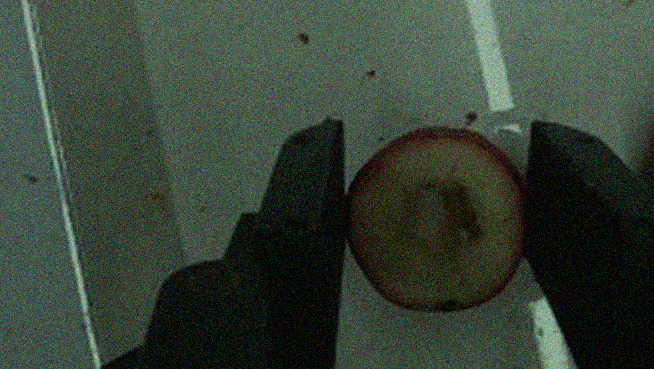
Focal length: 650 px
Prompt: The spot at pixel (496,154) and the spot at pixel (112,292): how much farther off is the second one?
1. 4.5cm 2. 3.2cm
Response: 1

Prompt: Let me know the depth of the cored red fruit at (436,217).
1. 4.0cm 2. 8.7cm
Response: 2

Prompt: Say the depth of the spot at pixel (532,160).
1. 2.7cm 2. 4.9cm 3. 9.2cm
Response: 3

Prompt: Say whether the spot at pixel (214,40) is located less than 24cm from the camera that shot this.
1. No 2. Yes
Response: 2

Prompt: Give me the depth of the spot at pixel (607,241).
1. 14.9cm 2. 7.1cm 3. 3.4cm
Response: 2

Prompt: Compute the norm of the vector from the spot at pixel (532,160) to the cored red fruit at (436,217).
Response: 1.8cm

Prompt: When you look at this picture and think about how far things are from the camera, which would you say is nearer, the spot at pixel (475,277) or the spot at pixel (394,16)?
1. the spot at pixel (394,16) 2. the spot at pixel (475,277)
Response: 2

